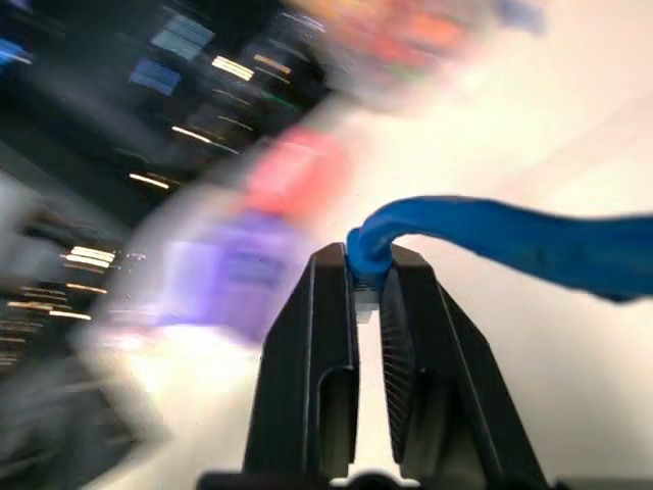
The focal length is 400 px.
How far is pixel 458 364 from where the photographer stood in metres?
0.063

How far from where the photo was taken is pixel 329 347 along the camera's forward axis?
2.55 inches

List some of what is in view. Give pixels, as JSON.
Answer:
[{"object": "blue Ethernet cable", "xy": [510, 234]}]

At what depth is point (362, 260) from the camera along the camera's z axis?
81mm

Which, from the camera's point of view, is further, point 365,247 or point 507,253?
point 365,247

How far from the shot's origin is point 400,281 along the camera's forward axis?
0.076 m

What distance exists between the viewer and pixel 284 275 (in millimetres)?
356

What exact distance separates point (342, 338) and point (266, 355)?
13 millimetres

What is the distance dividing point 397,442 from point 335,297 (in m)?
0.028

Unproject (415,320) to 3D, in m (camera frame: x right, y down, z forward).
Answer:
(0.016, 0.013, 0.069)

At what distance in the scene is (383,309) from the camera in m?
0.084

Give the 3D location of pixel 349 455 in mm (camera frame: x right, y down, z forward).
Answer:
(5, 36, 69)

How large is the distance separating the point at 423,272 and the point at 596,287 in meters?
0.033

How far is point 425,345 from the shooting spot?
6.5cm

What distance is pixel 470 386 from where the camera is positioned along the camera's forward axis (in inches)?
2.40

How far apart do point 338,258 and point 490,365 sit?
0.118ft
